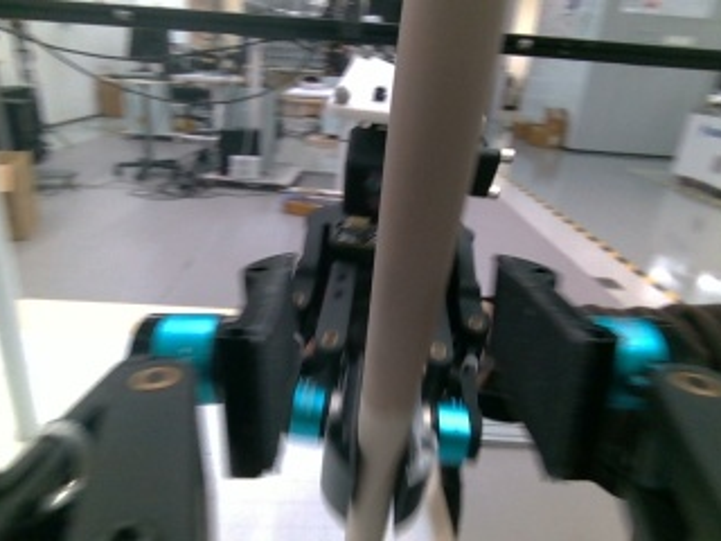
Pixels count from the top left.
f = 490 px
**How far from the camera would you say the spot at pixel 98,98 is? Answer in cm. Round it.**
414

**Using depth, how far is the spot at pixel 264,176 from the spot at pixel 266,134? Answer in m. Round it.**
0.29

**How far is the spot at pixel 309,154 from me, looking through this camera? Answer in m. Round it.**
3.97

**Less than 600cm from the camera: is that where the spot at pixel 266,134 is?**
Yes

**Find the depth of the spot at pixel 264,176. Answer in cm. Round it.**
343

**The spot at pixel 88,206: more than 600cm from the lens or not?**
No

